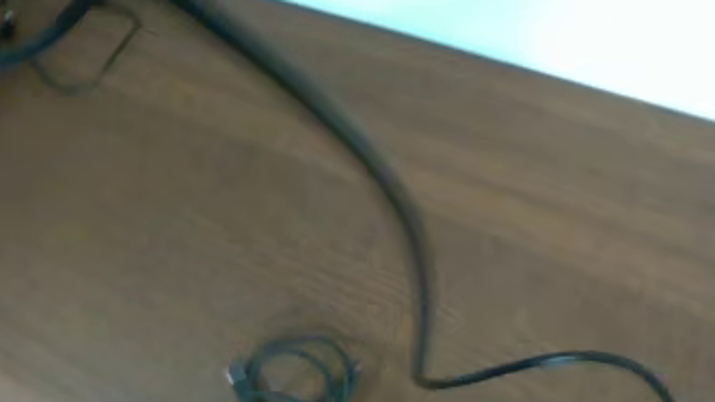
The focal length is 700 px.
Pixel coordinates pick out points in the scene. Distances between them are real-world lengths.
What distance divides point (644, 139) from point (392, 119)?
0.670 ft

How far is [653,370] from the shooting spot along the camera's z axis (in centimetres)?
45.8

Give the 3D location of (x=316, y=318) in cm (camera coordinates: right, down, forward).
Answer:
(-3.1, 9.0, 53.8)

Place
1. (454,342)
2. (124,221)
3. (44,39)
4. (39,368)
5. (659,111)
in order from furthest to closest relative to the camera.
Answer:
(44,39) > (124,221) > (39,368) > (659,111) > (454,342)

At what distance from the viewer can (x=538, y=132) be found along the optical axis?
22.12 inches

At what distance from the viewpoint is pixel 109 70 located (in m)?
0.73

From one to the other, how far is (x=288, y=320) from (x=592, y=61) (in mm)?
311

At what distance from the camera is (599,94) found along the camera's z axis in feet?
1.85

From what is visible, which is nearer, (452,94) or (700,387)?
(700,387)

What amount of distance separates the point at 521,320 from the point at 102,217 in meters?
0.38

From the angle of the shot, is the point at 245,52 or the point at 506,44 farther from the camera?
the point at 245,52

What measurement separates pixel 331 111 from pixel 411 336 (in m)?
0.22

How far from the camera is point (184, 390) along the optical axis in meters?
0.54

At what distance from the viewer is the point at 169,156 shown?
652mm

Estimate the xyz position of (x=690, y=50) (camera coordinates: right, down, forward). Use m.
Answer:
(0.230, -0.104, 0.481)

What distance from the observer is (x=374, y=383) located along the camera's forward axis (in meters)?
0.50

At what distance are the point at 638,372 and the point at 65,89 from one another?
606mm

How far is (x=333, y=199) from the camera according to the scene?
58.3 cm

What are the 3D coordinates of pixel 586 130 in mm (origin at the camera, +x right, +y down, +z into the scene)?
(181, -55, 552)

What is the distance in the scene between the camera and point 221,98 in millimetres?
668

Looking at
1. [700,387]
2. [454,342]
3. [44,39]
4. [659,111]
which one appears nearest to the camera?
[700,387]

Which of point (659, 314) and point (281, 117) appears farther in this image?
point (281, 117)

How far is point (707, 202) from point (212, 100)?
0.43 metres
